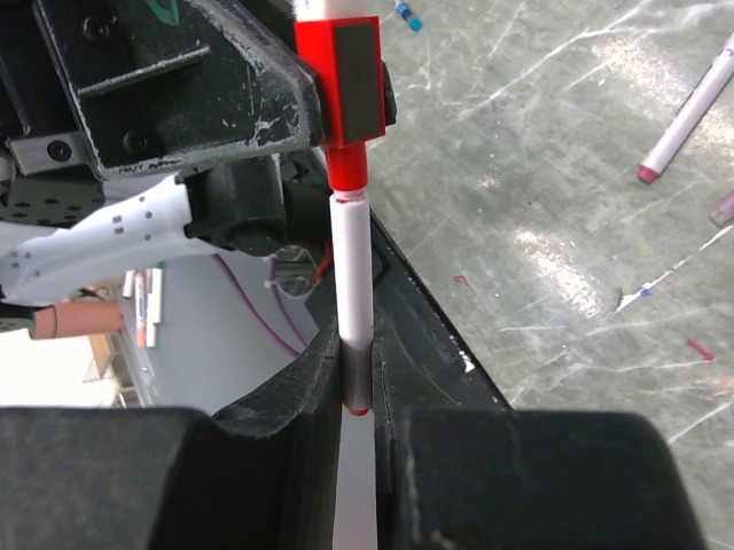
Depth comparison of the spot at pixel [505, 142] and the spot at pixel [234, 141]: the farther is the spot at pixel [505, 142].
The distance between the lens and the spot at pixel [694, 499] is 275 millimeters.
From the look of it, the spot at pixel [391, 241] is 430 millimeters from the camera.
The spot at pixel [505, 142] and the spot at pixel [694, 499] sit about 272 millimeters from each other.
